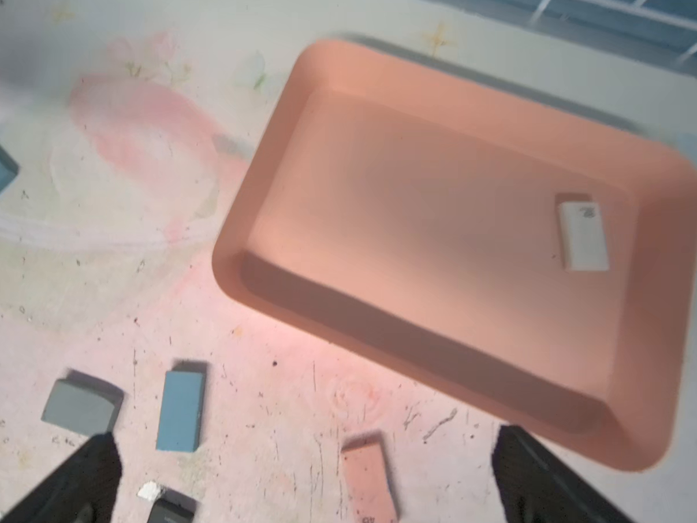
Q: Wiping the photo from its right edge toward its left edge, which gets reached sooner, the white eraser at (582,221) or the speckled pink eraser at (362,460)?
A: The white eraser.
Q: On the horizontal interval spanning the centers of the white eraser at (582,221) and the speckled pink eraser at (362,460), which end, right or left, is the white eraser at (582,221) at?
A: Right.
